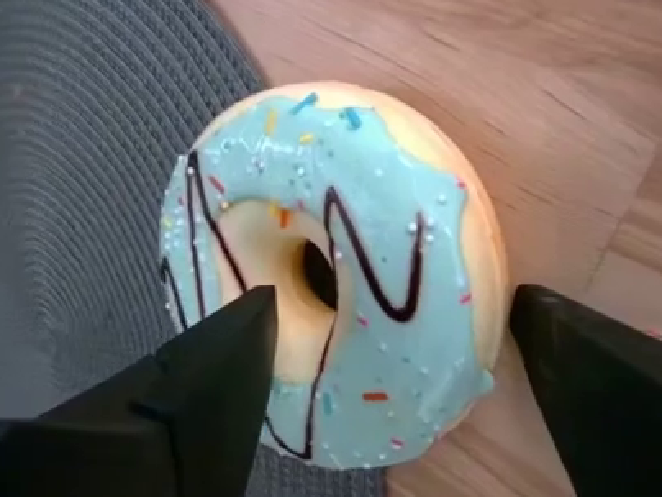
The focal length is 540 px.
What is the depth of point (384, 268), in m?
0.10
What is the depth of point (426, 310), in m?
0.09
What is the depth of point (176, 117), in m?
0.15
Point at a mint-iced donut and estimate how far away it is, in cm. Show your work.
Position in the image: (321, 169)
Edges: (227, 110), (453, 424)
Span in the image = sqrt((453 - 227)^2 + (424 - 110)^2) = 387 px
Actual span ≈ 7.6 cm
Depth = focal length * actual span / span in the image = 540 * 7.6 / 387 = 10.6 cm
